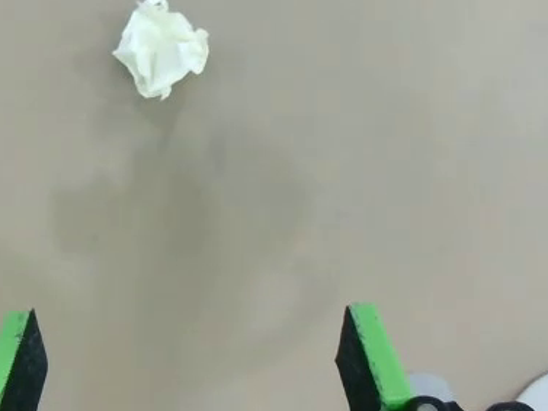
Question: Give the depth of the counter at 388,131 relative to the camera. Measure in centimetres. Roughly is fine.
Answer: Approximately 36cm.

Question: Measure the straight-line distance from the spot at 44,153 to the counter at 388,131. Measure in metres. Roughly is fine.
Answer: Approximately 0.23m.

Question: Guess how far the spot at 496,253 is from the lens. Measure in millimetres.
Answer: Approximately 397mm.

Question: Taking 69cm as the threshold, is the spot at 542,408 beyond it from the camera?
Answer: No.

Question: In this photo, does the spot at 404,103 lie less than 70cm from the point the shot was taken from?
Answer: Yes.

